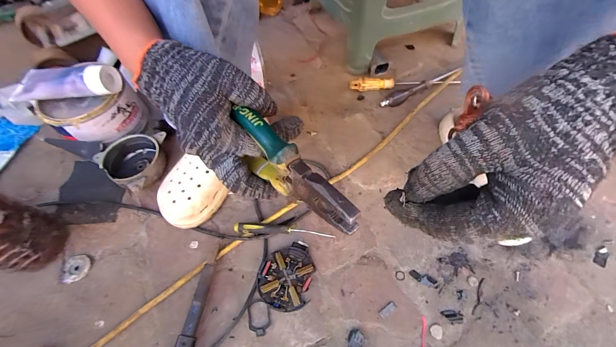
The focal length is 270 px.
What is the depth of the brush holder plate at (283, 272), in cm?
41.8
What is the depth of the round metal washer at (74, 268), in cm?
43.9
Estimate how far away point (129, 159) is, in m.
0.495
